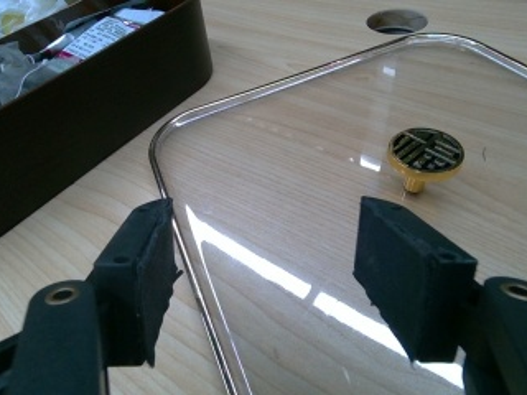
1. Would a 0.05 metres slot accommodate the round gold knob widthwise? True or false?
true
2. What distance separates the round gold knob from the camera?
about 0.168 metres
